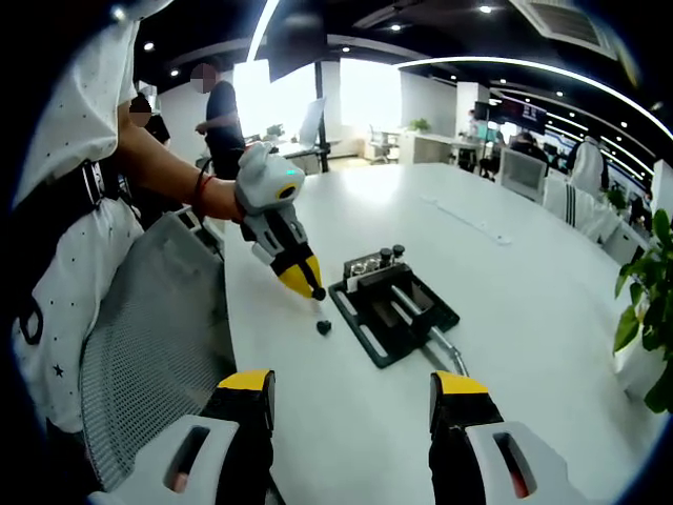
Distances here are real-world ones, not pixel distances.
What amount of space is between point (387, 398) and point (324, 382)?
0.07 metres

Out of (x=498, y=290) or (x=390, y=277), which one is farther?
(x=498, y=290)

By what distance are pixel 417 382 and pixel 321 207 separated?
1.665 feet

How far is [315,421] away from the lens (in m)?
0.19

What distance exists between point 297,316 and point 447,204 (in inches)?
22.36

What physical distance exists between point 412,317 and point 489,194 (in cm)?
81.4

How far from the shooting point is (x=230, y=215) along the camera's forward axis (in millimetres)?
260

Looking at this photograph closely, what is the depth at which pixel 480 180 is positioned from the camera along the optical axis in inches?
37.10

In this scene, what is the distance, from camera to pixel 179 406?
139 mm

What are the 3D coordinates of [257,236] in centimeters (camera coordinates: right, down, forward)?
(-11.0, -3.7, 25.4)

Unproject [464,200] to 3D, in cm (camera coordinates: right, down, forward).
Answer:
(40.4, -23.1, 67.4)

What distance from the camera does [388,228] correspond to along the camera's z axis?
500 mm

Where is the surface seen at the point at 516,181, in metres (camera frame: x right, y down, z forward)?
(1.564, -0.792, 1.513)

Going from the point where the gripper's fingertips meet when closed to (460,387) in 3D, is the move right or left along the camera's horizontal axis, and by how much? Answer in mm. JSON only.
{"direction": "right", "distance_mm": 46}

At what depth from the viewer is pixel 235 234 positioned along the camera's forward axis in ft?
1.65

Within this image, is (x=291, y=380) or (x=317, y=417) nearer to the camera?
(x=317, y=417)

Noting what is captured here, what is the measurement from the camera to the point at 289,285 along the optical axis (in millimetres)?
277

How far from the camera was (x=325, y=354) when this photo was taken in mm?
257

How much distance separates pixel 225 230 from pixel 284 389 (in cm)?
45.9

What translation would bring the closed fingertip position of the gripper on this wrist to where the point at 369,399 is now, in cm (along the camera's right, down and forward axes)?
(2.0, 8.0, 8.4)

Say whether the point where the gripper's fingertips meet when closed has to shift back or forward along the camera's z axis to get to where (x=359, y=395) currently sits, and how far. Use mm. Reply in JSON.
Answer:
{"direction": "forward", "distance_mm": 88}

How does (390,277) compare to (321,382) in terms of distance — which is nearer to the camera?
(321,382)

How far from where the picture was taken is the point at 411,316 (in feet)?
0.87

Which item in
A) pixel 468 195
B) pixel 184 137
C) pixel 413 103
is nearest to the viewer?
pixel 468 195

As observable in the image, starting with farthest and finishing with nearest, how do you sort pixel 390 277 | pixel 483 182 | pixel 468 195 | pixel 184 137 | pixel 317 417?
pixel 184 137, pixel 483 182, pixel 468 195, pixel 390 277, pixel 317 417

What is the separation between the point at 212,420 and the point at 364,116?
5.43m

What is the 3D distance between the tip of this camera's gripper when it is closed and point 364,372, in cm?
12.5
